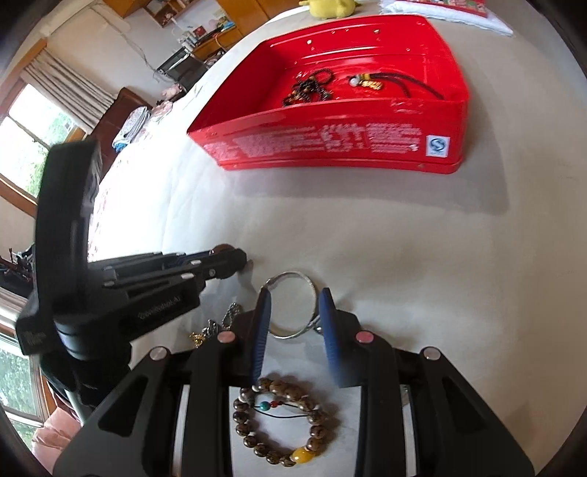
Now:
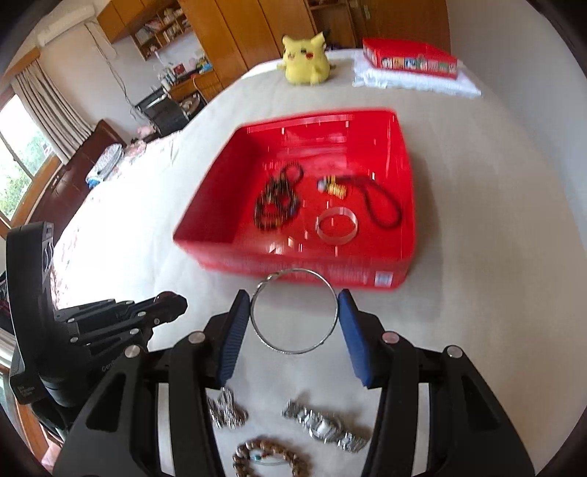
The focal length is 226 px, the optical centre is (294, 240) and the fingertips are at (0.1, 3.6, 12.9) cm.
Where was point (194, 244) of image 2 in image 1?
[212, 136]
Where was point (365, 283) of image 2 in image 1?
[414, 153]
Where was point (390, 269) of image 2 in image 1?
[445, 135]
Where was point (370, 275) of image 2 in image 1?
[420, 144]
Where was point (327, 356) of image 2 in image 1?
[371, 250]
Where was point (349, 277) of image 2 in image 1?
[393, 150]
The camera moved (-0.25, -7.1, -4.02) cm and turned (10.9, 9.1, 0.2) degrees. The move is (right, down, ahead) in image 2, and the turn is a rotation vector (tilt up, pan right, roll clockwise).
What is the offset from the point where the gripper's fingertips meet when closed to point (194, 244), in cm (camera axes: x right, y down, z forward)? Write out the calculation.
Match in image 1: (212, 136)
Lens distortion: too large to triangulate
Depth ≈ 21.6 cm
Right of the camera ≈ -10.3 cm
Down from the camera ≈ 0.4 cm
Offset = (right, down, depth) - fingertips = (-10.3, 0.4, 21.6) - (0.1, 3.6, 12.9) = (-10.4, -3.2, 8.7) cm
Between the fingers? no
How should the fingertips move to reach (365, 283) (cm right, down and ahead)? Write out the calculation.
Match in image 1: (414, 153)
Lens distortion: too large to triangulate
Depth ≈ 19.3 cm
Right of the camera ≈ 6.4 cm
Down from the camera ≈ 3.8 cm
Offset = (right, down, depth) - fingertips = (6.4, 3.8, 19.3) - (0.1, 3.6, 12.9) = (6.3, 0.2, 6.4) cm
Between the fingers? no
